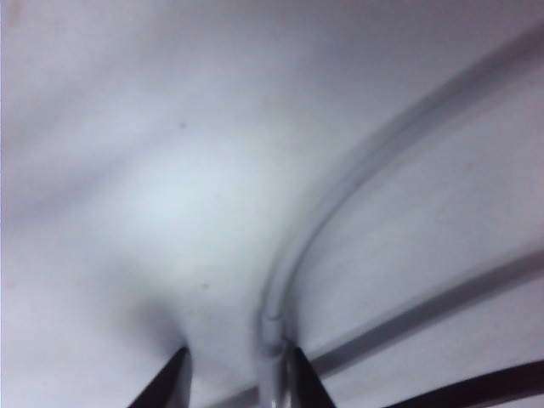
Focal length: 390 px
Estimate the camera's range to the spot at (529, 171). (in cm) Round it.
The camera is 9 centimeters from the spot at (529, 171).

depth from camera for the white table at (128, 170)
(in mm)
Depth: 82 millimeters.

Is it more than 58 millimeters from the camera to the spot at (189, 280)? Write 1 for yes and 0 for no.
1

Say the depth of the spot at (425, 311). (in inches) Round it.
The camera is 4 inches from the spot at (425, 311).

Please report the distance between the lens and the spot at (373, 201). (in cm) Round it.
Somewhere near 9 centimeters.

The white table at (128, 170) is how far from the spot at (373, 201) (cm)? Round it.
Somewhere around 5 centimeters.

